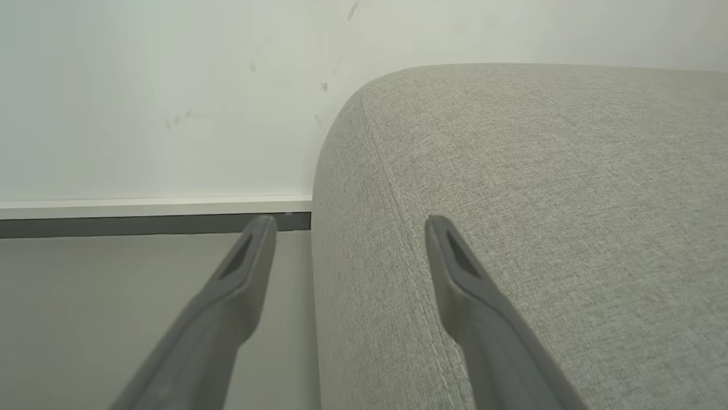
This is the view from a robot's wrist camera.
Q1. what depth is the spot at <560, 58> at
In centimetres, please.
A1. 49.4

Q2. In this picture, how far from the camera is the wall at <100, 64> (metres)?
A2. 0.432

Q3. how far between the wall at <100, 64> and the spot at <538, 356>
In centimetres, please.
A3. 53.3

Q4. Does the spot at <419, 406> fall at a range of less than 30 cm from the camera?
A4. yes

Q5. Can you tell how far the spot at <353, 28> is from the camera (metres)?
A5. 0.444

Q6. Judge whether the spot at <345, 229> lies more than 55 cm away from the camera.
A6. no

